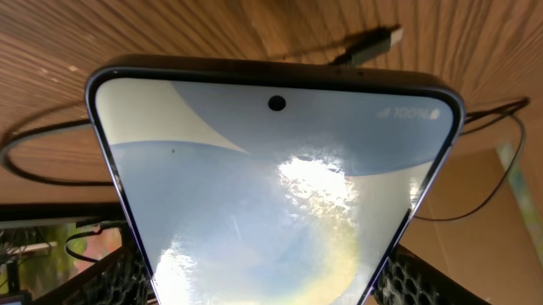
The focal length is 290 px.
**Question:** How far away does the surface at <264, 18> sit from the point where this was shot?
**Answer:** 109 millimetres.

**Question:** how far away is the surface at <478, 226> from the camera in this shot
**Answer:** 815 millimetres.

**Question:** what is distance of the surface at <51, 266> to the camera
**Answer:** 1320 millimetres.

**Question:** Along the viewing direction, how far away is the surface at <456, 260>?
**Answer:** 820 millimetres.

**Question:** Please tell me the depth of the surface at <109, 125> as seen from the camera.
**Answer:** 61 millimetres.

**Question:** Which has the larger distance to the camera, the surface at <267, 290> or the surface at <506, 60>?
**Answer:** The surface at <506, 60>.

